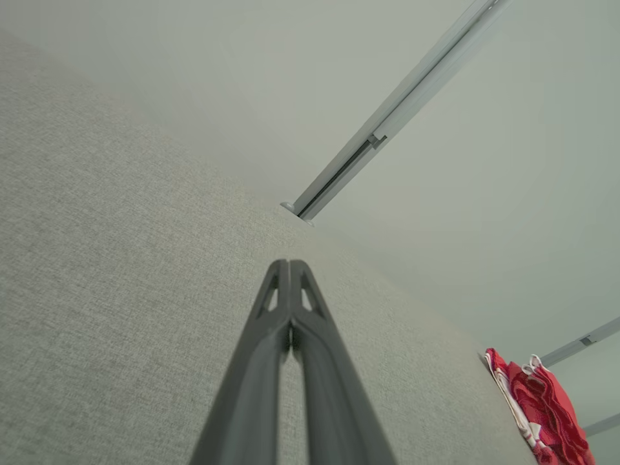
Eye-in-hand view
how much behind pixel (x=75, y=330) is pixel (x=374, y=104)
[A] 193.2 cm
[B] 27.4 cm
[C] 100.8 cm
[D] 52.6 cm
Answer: [D] 52.6 cm
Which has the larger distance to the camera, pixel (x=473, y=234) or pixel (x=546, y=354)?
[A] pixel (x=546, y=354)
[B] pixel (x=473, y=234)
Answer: [A] pixel (x=546, y=354)
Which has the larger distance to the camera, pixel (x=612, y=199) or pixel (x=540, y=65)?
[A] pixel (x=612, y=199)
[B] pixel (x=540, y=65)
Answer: [A] pixel (x=612, y=199)
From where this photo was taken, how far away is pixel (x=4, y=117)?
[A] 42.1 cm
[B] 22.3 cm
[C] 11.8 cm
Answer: [B] 22.3 cm
